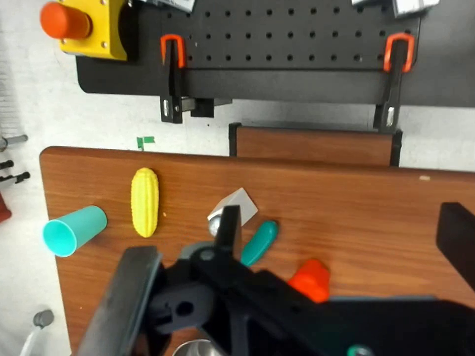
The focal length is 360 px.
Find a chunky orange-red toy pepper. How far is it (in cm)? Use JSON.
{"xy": [313, 281], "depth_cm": 39.2}
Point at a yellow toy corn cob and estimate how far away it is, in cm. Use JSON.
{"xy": [145, 203], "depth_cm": 46.5}
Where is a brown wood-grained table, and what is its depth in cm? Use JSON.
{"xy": [345, 197], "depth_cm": 42.2}
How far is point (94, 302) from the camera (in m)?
0.559
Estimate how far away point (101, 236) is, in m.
0.527
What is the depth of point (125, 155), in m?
0.490
